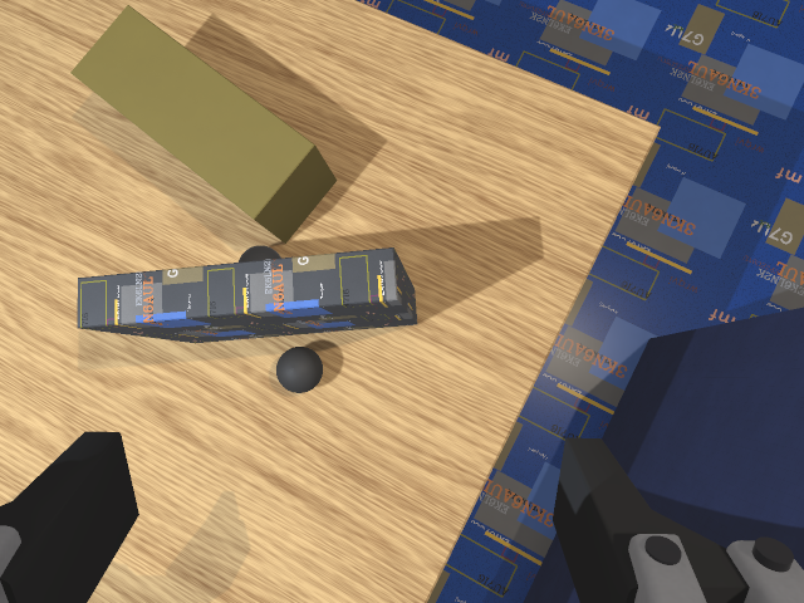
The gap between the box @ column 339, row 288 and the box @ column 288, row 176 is 5 centimetres.
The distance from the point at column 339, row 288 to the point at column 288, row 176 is 14 centimetres.
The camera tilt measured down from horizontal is 80 degrees.
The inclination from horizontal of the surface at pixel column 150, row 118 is 0 degrees.
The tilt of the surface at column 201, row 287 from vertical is 90 degrees.
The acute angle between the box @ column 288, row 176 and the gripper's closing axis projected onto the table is 38 degrees.
